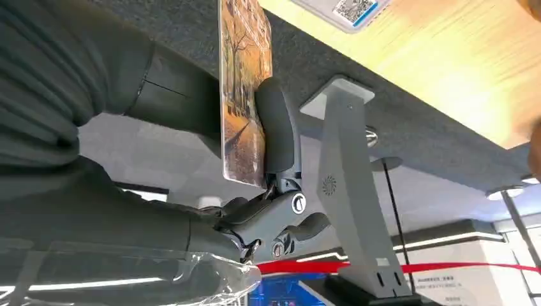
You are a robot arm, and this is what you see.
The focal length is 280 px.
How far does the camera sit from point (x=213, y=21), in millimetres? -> Its depth is about 1116 millimetres.
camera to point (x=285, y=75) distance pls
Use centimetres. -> Somewhere near 137.6 centimetres.
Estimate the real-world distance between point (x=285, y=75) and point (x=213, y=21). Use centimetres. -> I get 42.8 centimetres.
